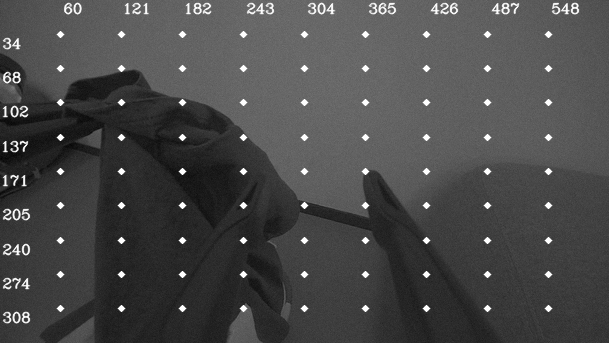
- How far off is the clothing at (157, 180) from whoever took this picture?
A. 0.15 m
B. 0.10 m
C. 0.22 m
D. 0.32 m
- A. 0.15 m
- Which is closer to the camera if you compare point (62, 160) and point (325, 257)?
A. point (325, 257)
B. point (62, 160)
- A. point (325, 257)
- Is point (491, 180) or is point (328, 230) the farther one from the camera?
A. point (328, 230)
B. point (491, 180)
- A. point (328, 230)
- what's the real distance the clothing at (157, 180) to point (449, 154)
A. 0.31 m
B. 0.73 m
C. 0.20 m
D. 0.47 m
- D. 0.47 m
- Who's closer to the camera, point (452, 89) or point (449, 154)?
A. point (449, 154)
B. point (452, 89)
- B. point (452, 89)
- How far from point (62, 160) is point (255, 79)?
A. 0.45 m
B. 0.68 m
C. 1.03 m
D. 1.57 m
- C. 1.03 m
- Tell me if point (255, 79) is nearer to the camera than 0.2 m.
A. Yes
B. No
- B. No
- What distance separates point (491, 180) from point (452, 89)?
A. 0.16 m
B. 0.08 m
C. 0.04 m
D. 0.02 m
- A. 0.16 m
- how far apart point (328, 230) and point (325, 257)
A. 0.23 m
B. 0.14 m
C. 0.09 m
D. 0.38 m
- C. 0.09 m
